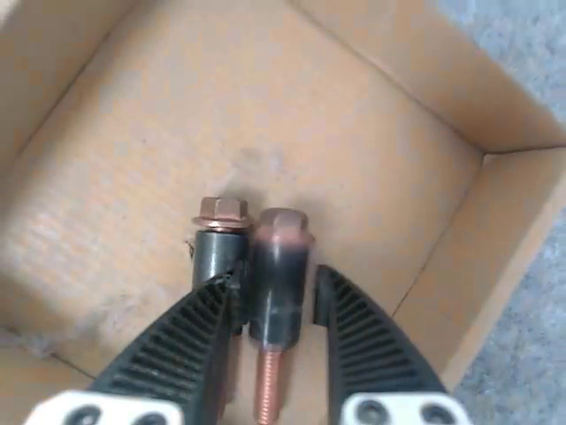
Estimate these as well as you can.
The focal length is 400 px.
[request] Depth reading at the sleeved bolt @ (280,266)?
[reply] 4.8 inches
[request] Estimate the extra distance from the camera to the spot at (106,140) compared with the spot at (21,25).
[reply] 1.1 inches
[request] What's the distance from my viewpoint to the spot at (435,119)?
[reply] 6.8 inches
